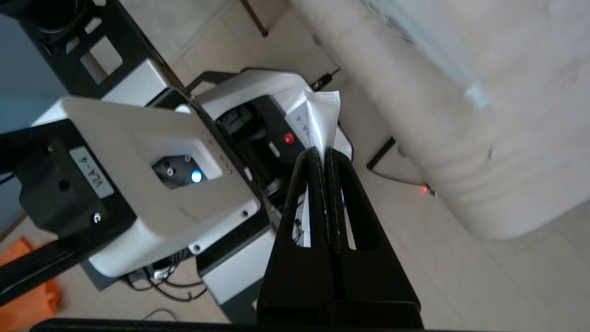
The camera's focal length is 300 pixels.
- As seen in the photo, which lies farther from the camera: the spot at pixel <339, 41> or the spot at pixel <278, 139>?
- The spot at pixel <278, 139>
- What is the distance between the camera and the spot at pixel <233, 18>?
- 106.9 centimeters
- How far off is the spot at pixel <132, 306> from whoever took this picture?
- 127.4 centimeters
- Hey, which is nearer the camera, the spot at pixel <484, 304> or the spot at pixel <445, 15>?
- The spot at pixel <445, 15>
